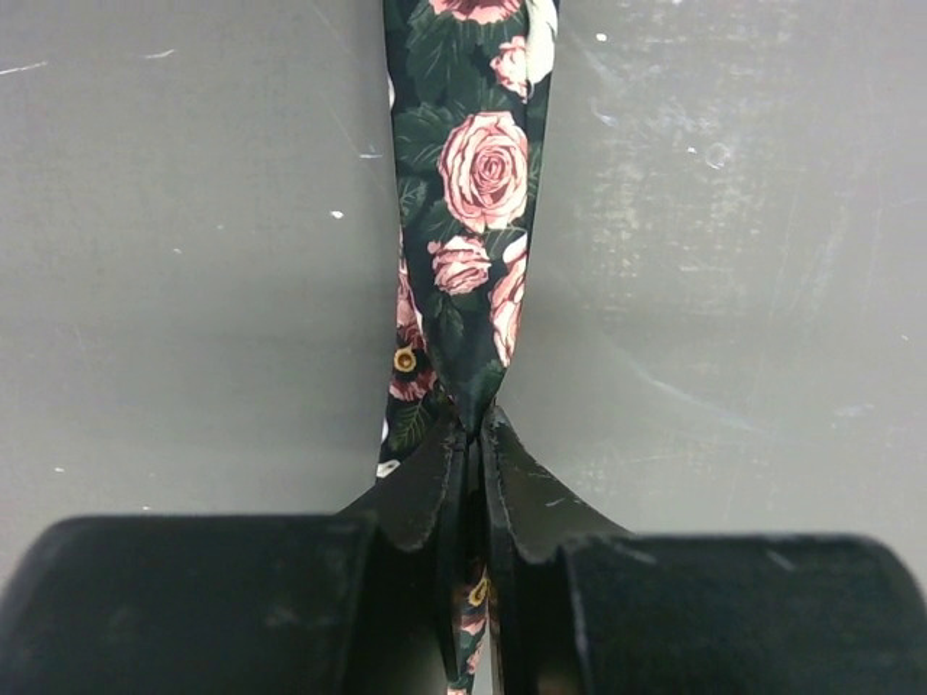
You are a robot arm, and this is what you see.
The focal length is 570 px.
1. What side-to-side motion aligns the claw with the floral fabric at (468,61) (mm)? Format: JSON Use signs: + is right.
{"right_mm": -2}
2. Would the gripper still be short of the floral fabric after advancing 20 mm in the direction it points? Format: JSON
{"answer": true}
